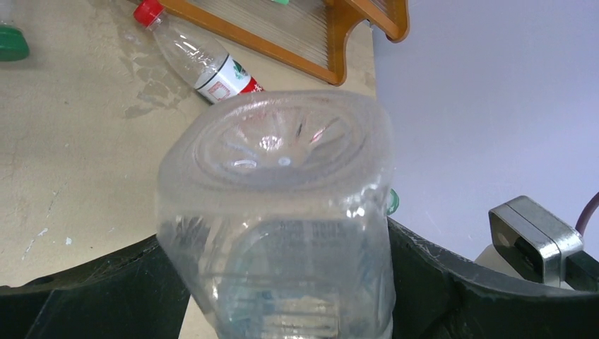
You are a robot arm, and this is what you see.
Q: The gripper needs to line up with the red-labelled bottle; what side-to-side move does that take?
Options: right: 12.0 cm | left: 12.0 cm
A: left: 12.0 cm
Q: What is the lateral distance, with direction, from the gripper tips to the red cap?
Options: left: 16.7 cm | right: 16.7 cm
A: left: 16.7 cm
